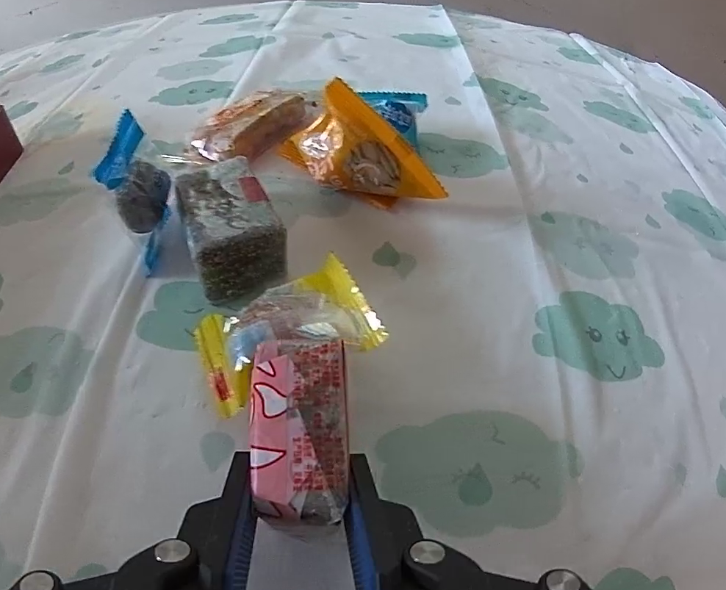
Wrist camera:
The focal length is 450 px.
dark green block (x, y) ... x=231, y=227
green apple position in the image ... Not in frame
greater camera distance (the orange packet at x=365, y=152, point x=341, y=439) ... The orange packet at x=365, y=152
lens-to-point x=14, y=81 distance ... 37.0 centimetres
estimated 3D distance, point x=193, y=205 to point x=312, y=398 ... 10.4 centimetres
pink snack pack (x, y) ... x=302, y=418
